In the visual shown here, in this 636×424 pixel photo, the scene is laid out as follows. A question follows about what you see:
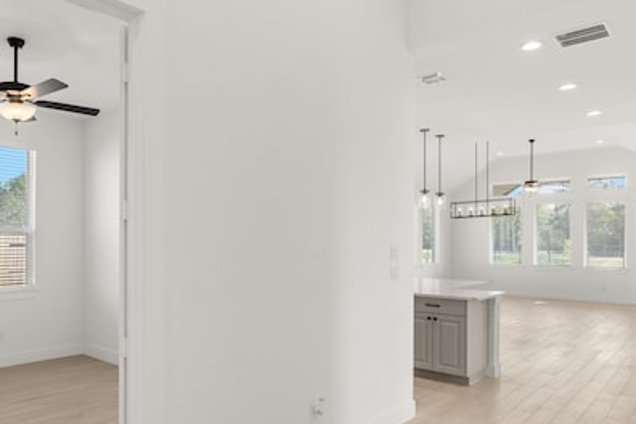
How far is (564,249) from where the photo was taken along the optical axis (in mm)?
13651

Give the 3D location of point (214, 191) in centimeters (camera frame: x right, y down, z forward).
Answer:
(-51, -10, 255)

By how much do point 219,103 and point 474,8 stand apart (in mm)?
2285

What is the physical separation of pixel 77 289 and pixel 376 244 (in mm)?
4282

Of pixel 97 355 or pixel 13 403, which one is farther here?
pixel 97 355

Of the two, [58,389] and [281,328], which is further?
[58,389]

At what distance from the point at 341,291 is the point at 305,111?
115 cm

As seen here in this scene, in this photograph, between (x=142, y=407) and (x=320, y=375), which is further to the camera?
(x=320, y=375)

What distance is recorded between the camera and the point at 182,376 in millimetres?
2340

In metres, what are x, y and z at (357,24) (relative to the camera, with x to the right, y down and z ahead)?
(0.24, -1.25, 3.71)

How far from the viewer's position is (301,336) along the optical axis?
121 inches

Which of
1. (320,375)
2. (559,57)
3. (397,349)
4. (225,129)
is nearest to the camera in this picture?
(225,129)

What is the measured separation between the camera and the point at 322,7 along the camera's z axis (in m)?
3.39

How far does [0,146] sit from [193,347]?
15.2 ft

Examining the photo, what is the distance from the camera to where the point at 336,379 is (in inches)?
132

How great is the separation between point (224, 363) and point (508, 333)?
6811 millimetres

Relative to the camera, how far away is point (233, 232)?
2654mm

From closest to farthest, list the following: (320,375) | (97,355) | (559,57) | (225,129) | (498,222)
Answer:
(225,129) → (320,375) → (559,57) → (97,355) → (498,222)

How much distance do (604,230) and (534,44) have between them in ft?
33.2

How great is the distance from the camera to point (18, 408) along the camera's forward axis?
408 centimetres

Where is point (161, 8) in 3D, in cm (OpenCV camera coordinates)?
(-70, -90, 233)

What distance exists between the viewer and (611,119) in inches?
292

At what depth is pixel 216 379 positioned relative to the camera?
2.51m
